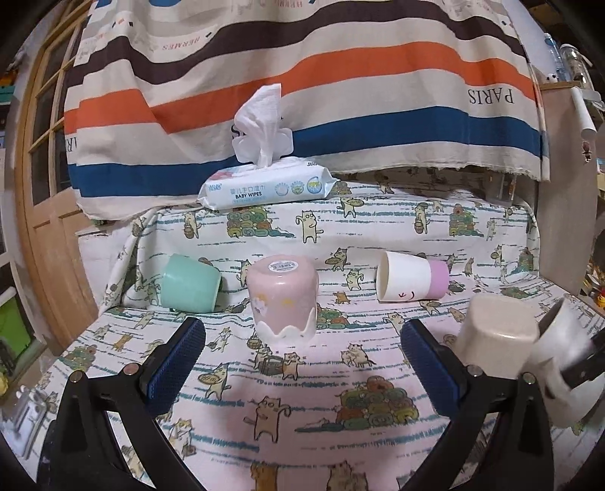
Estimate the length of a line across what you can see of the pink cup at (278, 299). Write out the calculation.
Real span ≈ 7.8 cm
Opposite edges: (251, 305), (316, 293)
Apparent span = √((316 − 251)² + (305 − 293)²) = 66 px
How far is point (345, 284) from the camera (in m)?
0.397
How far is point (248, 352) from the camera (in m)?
0.255
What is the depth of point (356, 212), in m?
0.365
